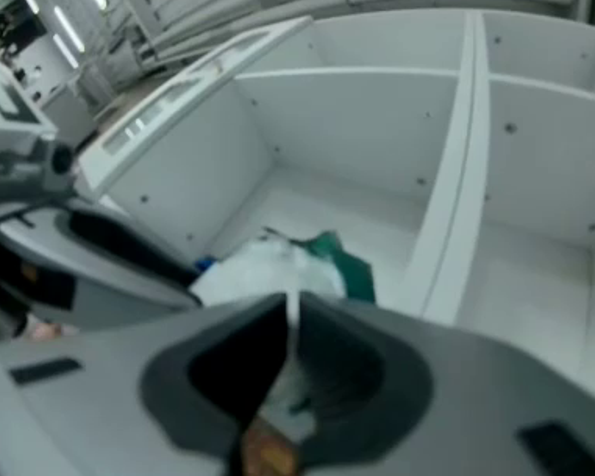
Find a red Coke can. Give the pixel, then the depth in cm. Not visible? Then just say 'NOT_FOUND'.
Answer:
NOT_FOUND
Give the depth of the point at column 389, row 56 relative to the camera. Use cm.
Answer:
43.4 centimetres.
